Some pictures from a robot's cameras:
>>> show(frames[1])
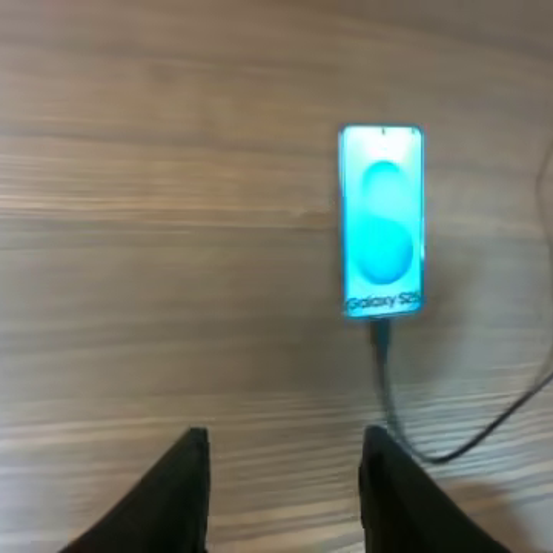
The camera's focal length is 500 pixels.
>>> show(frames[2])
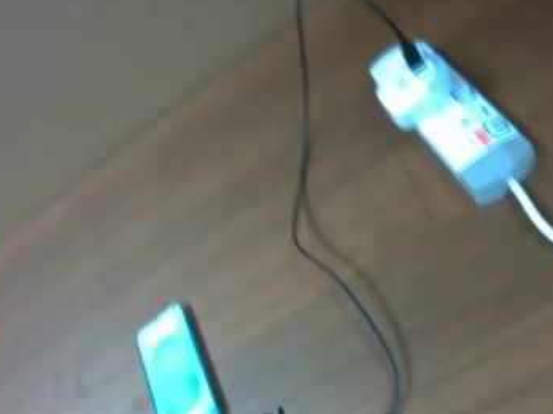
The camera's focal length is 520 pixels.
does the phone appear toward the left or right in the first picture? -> right
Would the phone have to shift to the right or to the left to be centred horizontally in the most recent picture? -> right
